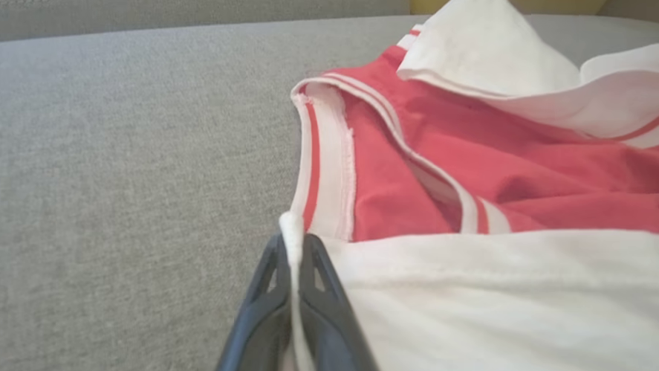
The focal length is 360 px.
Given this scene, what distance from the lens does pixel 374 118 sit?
0.16 meters

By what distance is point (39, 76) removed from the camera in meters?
0.16

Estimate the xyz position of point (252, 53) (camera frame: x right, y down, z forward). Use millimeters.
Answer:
(-43, -74, 205)

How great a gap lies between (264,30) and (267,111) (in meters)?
0.09

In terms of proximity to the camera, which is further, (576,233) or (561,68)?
(561,68)

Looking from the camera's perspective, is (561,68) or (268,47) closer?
(561,68)

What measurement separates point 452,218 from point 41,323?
0.13 m

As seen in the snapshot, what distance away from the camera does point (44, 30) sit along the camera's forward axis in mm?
301

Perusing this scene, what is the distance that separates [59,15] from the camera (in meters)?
0.30

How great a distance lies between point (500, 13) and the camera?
0.610 ft

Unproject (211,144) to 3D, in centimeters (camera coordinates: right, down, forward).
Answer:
(-4.8, -1.7, 14.5)

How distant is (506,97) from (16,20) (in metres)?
0.38

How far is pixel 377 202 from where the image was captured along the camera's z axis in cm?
12.8

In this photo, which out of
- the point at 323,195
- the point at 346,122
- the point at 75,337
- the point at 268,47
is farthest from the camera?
the point at 268,47

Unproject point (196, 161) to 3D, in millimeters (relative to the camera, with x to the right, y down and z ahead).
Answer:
(-52, -9, 138)

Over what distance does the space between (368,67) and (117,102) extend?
0.390 feet

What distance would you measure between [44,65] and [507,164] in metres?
0.22

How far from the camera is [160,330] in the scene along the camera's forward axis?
94 millimetres

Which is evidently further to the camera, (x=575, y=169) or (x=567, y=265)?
(x=575, y=169)

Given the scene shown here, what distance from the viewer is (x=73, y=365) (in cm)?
8.3

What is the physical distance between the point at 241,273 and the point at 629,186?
14.6 centimetres

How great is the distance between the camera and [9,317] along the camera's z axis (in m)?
0.09

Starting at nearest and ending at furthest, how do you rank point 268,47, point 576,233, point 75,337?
point 75,337 → point 576,233 → point 268,47
